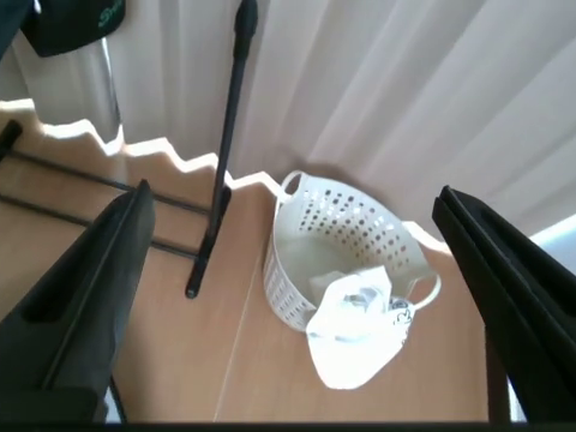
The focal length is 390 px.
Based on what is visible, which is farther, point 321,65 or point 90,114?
point 90,114

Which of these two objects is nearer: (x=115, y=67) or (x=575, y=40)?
(x=575, y=40)

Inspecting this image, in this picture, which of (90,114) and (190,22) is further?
(90,114)

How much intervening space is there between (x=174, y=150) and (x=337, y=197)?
0.622m

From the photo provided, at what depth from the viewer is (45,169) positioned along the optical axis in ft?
4.156

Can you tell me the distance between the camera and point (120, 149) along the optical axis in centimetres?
137.0

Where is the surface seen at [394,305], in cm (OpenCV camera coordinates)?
(25.0, 21.1, 93.5)

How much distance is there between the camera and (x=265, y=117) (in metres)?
1.167

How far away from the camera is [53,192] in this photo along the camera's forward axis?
4.062ft

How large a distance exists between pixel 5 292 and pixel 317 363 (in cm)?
89.1

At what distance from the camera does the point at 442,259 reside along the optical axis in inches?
59.67

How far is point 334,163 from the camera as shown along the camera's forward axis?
1.308 m

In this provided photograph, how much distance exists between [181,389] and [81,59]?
3.125 ft

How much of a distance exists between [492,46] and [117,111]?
102.6cm

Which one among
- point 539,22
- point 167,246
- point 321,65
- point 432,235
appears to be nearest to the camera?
point 539,22

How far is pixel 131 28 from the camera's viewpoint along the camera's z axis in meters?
0.937

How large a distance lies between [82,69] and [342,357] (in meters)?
1.054

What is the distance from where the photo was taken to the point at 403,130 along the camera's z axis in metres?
1.073

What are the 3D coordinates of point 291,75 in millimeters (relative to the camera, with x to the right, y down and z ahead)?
(9, -377, 1053)

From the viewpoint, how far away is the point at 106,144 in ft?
4.452

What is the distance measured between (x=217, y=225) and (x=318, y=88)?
1.825ft

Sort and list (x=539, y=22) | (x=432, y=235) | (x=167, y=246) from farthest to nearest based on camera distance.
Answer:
(x=432, y=235), (x=167, y=246), (x=539, y=22)

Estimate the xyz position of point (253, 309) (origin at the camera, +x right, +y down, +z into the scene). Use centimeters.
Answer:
(-10.7, 29.4, 123.3)
